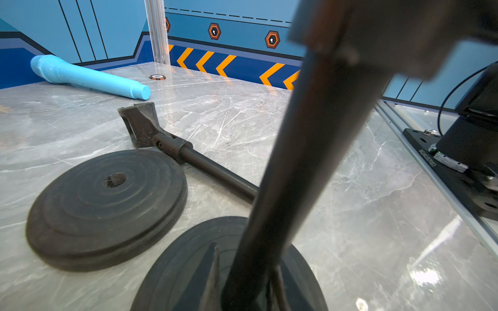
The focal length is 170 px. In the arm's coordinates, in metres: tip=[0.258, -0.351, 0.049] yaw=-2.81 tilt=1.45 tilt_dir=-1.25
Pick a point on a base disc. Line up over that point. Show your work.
Base disc: pixel (108, 209)
Spot straight below the gripper: (237, 285)
Gap right in the picture ≈ -0.097 m
Gap up in the picture ≈ 0.034 m
Picture right, in the arm's axes = (cos(yaw), sin(yaw)) = (cos(-2.81), sin(-2.81)) = (-0.946, -0.326)
Picture up, in the arm's axes = (-sin(yaw), cos(yaw)) = (0.326, -0.946)
Move = gap right × picture right + gap up × picture up = -0.097 × (-0.946, -0.326) + 0.034 × (0.326, -0.946) = (0.103, -0.001) m
Goal = tip + move = (0.258, -0.351) + (0.103, -0.001) = (0.361, -0.352) m
Distance to move = √(0.103² + (-0.001)²) = 0.103 m
Lined up before moving (within 0.02 m)? 0.103 ≥ 0.02, so no
